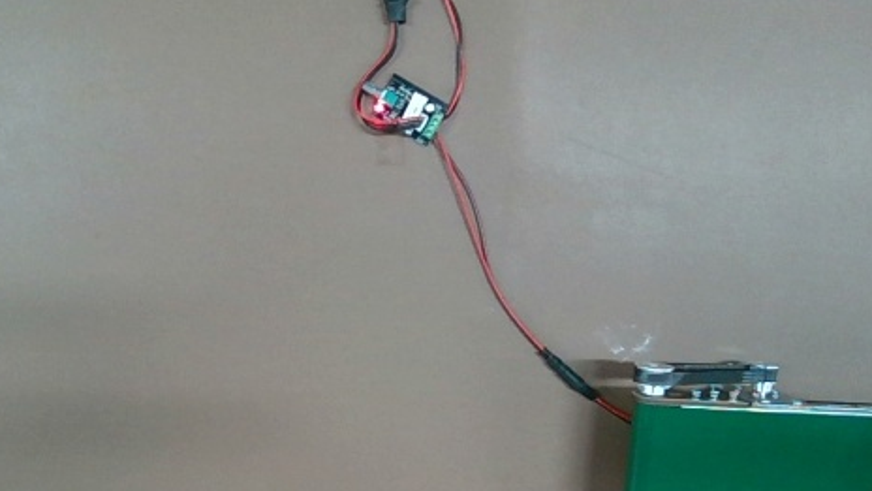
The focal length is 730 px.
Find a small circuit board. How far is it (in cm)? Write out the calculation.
Pixel: (401, 102)
Endpoints: (379, 91), (439, 127)
Span in pixels = sqrt((439 - 379)^2 + (127 - 91)^2) = 70 px
Physical span ≈ 5.2 cm
Distance = focal length * physical span / span in pixels = 730 * 5.2 / 70 = 54.2 cm
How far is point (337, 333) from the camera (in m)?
0.58
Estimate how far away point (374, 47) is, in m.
0.55
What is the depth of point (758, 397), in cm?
55.5
